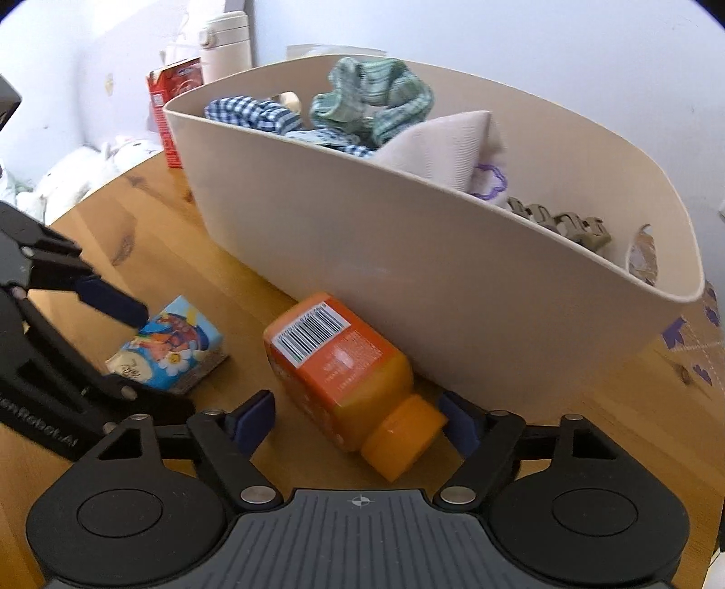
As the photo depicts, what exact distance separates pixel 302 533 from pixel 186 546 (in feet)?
0.065

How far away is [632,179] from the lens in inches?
6.33

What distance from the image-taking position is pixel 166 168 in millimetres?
336

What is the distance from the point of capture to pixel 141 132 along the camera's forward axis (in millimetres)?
691

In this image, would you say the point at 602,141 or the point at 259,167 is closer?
the point at 259,167

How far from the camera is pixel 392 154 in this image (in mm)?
122

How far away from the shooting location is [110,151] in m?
0.458

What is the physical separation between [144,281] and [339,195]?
0.194 metres

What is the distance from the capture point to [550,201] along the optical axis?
0.227 m

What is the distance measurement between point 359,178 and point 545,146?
200 millimetres

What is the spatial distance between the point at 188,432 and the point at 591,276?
0.114 meters

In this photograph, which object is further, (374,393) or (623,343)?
(374,393)

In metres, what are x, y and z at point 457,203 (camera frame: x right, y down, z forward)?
(0.025, -0.029, 0.080)

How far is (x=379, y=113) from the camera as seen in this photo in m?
0.173

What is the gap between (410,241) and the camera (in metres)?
0.101

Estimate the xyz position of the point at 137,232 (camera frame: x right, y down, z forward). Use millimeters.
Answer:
(-207, -77, 256)

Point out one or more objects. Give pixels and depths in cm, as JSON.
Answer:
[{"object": "hair clip", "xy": [560, 224], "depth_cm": 20.0}, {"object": "orange bottle", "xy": [349, 378], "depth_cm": 11.9}]

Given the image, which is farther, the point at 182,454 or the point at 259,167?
the point at 259,167
